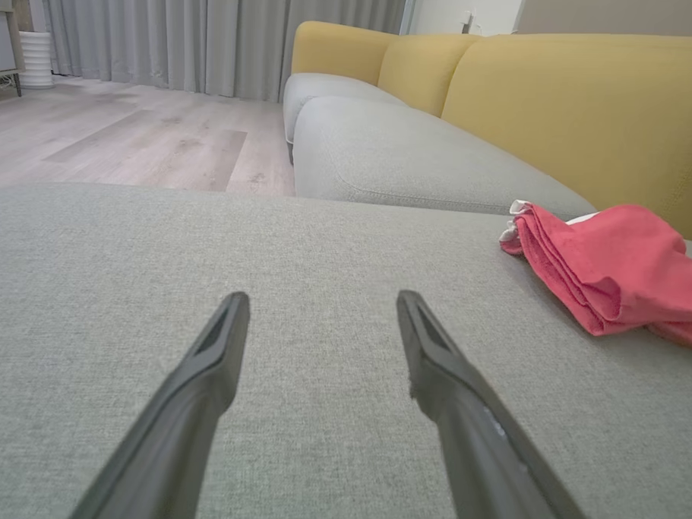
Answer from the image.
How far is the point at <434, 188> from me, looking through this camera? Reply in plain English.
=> The point at <434, 188> sits about 0.663 meters away.
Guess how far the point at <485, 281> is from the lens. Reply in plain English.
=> It's roughly 0.305 meters from the lens.
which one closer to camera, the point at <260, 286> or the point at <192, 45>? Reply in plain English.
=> The point at <260, 286> is the nearer one.
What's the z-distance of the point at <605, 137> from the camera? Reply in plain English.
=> About 0.824 meters.
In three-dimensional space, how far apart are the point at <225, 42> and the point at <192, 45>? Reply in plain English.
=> 0.280 meters or so.
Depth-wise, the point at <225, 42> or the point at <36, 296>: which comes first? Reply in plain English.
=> The closer one is the point at <36, 296>.
